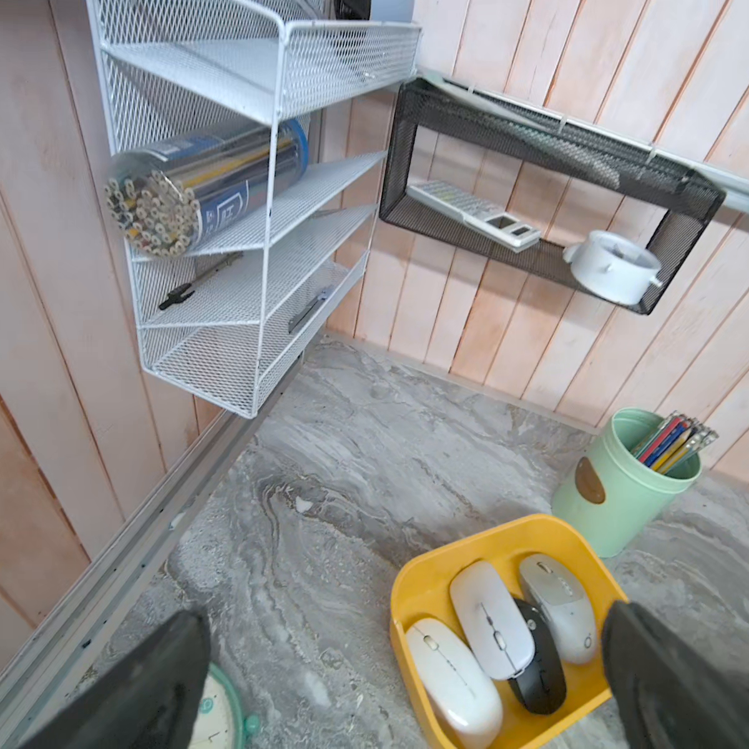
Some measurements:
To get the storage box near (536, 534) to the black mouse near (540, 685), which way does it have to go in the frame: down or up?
down
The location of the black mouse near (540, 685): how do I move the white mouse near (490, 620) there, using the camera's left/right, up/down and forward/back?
right by 4.4 centimetres, down by 5.0 centimetres, back by 1.2 centimetres
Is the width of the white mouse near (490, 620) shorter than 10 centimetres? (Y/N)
Y
